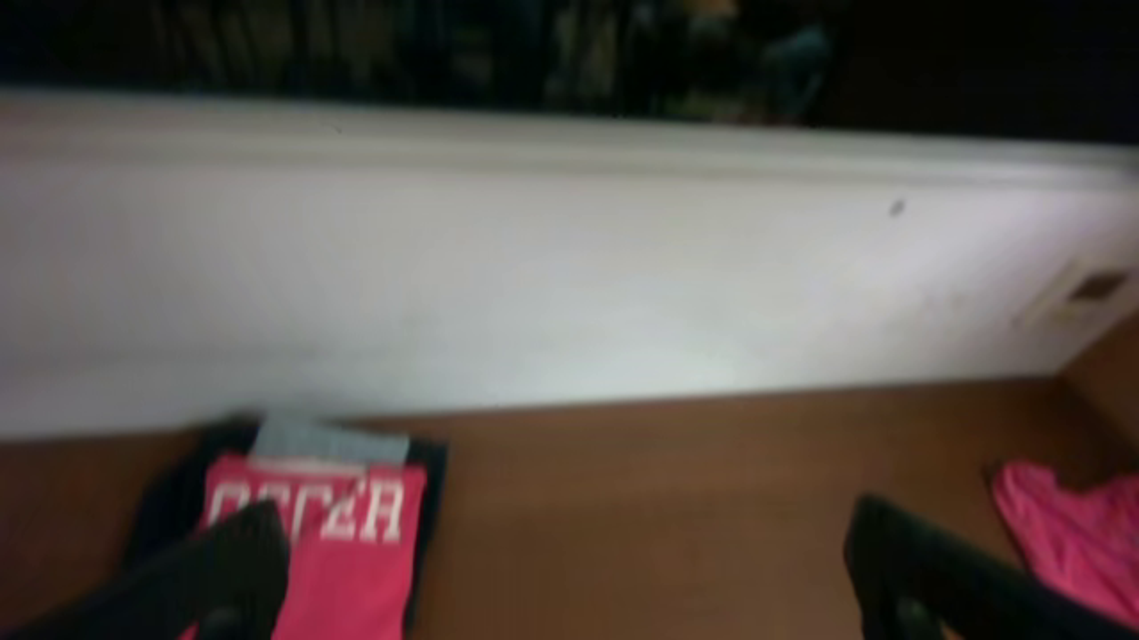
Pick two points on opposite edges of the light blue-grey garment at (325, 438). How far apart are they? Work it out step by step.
Actual span ~ 15.1 cm
Endpoints: (258, 434), (409, 444)
Span in the image = sqrt((409 - 258)**2 + (444 - 434)**2) = 151 px
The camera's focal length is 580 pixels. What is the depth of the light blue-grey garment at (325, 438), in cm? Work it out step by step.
Distance from the camera = focal length * actual span / span in the image = 580 * 15.1 / 151 = 58.0 cm
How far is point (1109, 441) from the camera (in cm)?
89.9
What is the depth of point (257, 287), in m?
0.559
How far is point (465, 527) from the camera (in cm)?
65.4
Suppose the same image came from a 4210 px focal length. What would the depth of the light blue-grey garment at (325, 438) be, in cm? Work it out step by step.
Distance from the camera = focal length * actual span / span in the image = 4210 * 15.1 / 151 = 421.0 cm
